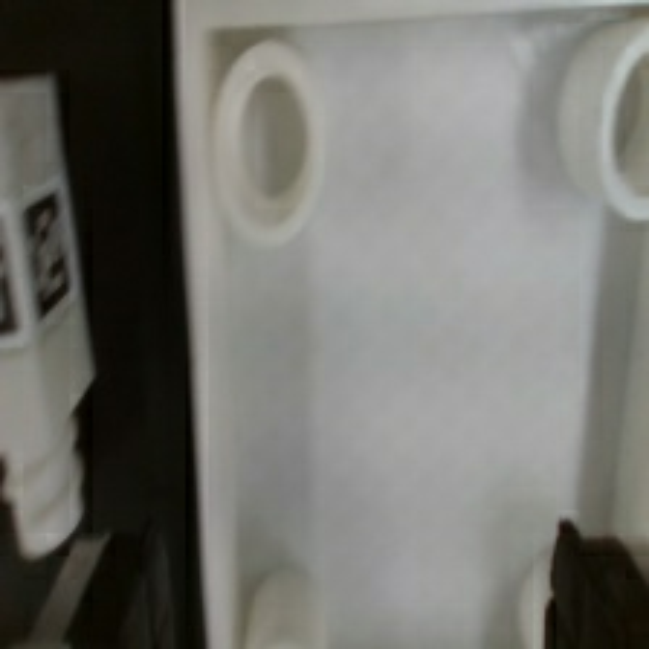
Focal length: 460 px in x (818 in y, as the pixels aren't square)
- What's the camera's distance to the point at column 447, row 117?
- About 16.0 cm from the camera.
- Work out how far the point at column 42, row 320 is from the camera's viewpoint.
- Approximately 14.6 cm.
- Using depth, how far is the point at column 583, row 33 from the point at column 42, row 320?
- Just about 18.6 cm.
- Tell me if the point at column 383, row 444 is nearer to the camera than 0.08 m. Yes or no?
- No
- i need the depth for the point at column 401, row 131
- I'd estimate 16.1 cm.
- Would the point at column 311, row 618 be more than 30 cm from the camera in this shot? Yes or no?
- No
